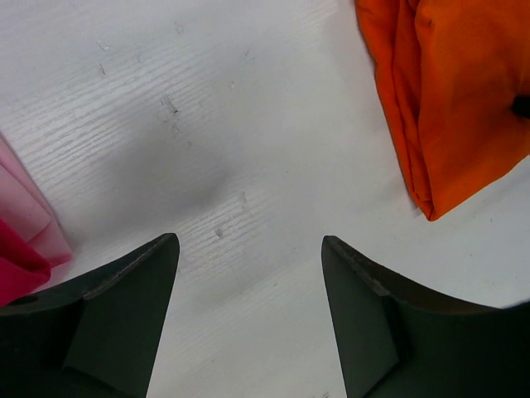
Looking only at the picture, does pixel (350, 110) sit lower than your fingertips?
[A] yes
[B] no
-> B
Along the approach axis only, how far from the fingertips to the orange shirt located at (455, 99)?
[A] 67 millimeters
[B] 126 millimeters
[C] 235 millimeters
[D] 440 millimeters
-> B
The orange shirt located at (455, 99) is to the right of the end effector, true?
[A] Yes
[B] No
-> A
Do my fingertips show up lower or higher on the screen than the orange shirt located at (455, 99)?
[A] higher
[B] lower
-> B
